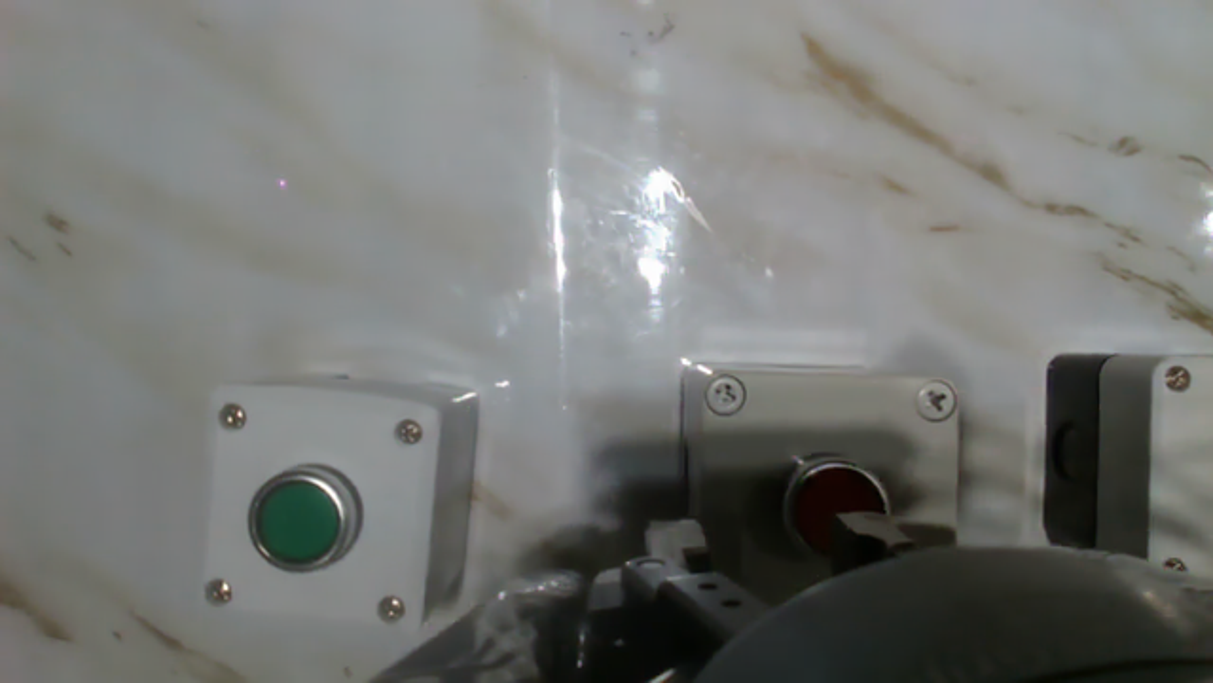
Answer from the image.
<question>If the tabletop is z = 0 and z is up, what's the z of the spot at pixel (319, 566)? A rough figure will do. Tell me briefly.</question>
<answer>Its height is 82 millimeters.</answer>
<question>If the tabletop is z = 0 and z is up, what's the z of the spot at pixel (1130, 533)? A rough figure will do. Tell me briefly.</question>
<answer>Its height is 56 millimeters.</answer>
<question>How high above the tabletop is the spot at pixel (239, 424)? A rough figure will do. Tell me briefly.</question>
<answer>It's 74 millimeters up.</answer>
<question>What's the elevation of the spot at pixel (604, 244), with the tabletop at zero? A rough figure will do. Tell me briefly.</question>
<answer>It's 0 millimeters up.</answer>
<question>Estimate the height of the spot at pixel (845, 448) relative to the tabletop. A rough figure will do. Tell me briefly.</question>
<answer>It's 84 millimeters up.</answer>
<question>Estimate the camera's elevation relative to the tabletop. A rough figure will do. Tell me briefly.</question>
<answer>The camera is at 330 millimeters.</answer>
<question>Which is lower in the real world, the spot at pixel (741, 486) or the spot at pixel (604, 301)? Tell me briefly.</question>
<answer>It's the spot at pixel (604, 301).</answer>
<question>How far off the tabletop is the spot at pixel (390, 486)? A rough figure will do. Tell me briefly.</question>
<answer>It's 73 millimeters up.</answer>
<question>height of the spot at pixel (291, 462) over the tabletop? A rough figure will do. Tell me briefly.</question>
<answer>Its height is 75 millimeters.</answer>
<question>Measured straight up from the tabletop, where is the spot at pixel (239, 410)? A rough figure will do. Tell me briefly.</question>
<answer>Its height is 74 millimeters.</answer>
